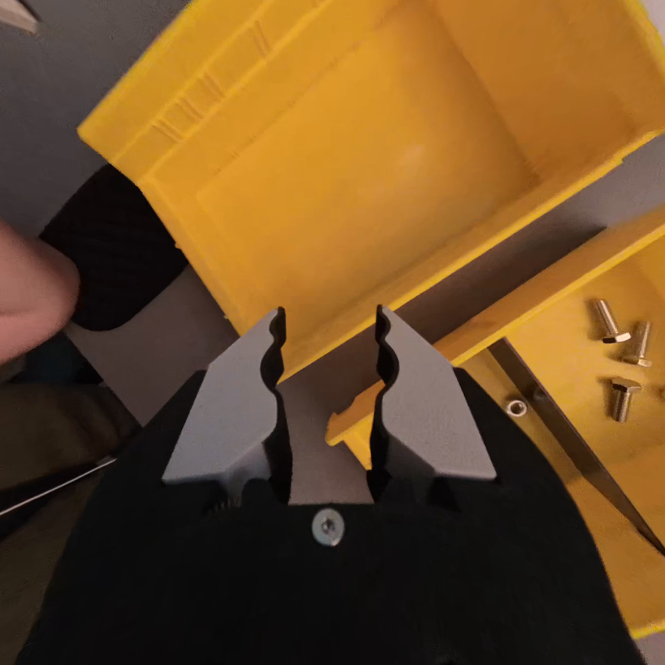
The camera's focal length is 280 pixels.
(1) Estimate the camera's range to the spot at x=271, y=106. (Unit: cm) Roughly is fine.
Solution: 24 cm
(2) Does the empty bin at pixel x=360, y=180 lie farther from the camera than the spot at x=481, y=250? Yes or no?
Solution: yes
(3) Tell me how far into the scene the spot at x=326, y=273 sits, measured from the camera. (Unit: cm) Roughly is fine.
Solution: 28 cm
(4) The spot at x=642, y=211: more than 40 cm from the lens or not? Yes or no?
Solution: no
